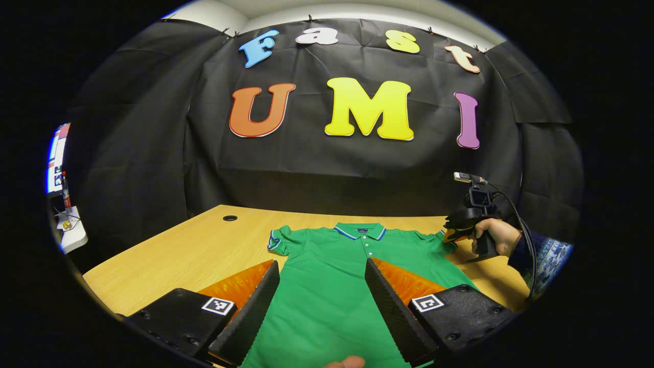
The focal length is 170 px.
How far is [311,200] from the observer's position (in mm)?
634

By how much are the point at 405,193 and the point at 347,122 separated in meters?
0.386

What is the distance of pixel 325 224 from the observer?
0.542 metres

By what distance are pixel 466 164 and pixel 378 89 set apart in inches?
21.00

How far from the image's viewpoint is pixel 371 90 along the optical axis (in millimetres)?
538

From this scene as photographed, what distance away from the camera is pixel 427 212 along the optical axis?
0.613 m

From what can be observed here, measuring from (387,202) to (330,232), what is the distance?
0.289m

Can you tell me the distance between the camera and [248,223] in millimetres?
495

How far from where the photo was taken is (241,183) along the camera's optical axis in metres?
0.638

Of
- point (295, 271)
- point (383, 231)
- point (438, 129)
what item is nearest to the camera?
point (295, 271)

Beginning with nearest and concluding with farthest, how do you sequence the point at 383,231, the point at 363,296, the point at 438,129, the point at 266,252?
1. the point at 363,296
2. the point at 266,252
3. the point at 383,231
4. the point at 438,129

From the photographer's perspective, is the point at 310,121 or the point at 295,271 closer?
the point at 295,271

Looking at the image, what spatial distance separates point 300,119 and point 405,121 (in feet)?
1.368

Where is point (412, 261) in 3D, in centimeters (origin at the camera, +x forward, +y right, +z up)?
(30.2, 19.9, -19.5)

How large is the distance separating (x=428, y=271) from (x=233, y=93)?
103.4 cm

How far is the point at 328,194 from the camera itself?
623mm

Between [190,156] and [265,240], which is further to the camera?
[190,156]

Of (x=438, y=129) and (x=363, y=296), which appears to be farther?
(x=438, y=129)

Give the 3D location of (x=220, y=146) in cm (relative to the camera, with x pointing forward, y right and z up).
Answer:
(61.3, -47.8, 20.6)

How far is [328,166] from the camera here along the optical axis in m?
0.603

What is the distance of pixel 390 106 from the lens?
0.542 m

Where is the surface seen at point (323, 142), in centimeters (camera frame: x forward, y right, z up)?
(59.0, -0.9, 18.8)

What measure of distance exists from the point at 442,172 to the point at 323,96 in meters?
0.609
